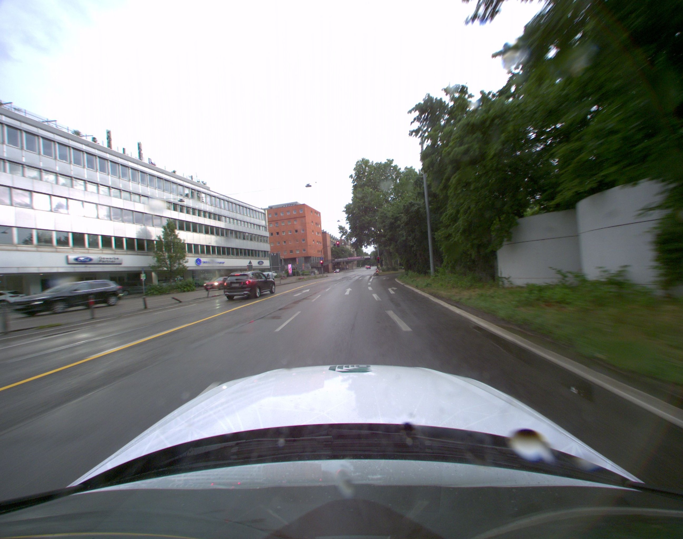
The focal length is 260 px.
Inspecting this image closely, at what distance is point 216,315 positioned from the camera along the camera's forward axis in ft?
30.7

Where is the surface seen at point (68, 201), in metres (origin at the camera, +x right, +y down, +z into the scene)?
(-28.74, -6.81, 26.41)

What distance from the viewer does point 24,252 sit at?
23.1m

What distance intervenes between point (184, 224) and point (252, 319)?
3951 centimetres

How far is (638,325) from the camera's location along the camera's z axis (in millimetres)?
4262

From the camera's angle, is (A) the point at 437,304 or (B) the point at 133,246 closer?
(A) the point at 437,304

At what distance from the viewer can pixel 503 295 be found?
869 centimetres

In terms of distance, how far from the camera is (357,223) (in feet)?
183

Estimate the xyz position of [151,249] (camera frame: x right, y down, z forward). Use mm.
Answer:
(-29026, -2773, 38001)

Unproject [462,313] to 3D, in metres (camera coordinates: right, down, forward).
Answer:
(3.51, 1.38, 7.75)

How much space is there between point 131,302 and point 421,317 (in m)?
20.8

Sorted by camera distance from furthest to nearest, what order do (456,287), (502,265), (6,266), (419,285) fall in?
(6,266)
(419,285)
(456,287)
(502,265)

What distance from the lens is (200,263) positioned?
137 ft

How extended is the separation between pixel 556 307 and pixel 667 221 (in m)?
2.83

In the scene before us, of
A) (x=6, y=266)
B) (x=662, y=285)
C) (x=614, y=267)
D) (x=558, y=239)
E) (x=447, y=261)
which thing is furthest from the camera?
(x=6, y=266)

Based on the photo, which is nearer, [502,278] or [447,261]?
[502,278]

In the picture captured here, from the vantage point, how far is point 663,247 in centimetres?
575

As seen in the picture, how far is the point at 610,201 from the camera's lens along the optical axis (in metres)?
6.86

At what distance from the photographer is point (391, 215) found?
96.9 feet

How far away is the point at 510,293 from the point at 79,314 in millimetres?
19321

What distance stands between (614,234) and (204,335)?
10916mm

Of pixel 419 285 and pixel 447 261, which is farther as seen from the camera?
pixel 419 285

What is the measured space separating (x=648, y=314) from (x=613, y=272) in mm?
2778
